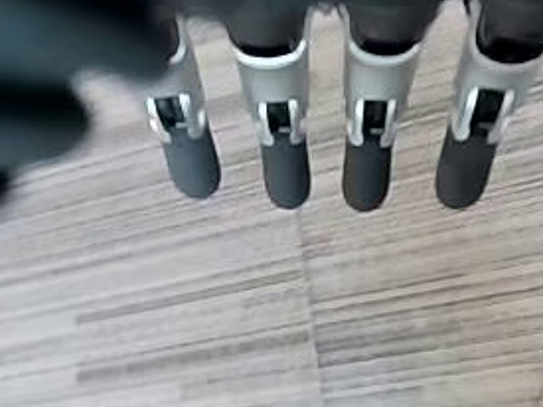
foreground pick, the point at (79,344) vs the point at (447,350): point at (447,350)
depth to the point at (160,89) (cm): 16.0
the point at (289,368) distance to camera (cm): 59.3
